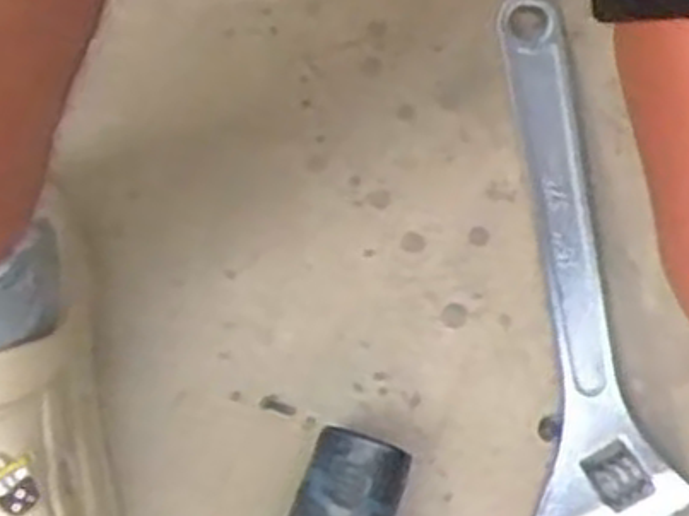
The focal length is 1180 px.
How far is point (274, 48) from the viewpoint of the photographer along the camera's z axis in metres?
0.694

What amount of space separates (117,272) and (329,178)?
0.125m

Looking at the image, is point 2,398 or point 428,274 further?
point 428,274

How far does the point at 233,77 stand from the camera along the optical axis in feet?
2.258

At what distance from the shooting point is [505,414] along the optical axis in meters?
0.638

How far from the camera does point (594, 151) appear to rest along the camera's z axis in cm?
65.9

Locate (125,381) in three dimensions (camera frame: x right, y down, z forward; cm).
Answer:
(-11.4, 6.4, 63.7)

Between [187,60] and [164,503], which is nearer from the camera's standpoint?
[164,503]

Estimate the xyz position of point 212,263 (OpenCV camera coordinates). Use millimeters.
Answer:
(-72, 3, 665)

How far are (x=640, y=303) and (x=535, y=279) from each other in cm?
5.9

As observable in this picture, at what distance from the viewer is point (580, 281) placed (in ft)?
2.096

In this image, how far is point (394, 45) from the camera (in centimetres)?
68.4

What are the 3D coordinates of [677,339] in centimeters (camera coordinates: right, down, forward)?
(18.3, 4.5, 64.3)

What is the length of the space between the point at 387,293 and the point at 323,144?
9.3cm

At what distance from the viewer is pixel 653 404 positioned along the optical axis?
0.632 meters

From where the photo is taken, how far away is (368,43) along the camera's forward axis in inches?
26.95

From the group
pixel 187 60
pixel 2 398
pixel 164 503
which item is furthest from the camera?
pixel 187 60

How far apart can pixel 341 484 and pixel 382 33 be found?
26.1 cm

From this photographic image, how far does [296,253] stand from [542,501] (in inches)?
7.32

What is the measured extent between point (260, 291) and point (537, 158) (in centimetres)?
17.2

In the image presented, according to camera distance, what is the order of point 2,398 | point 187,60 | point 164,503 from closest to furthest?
point 2,398, point 164,503, point 187,60

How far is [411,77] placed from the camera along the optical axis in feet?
2.232
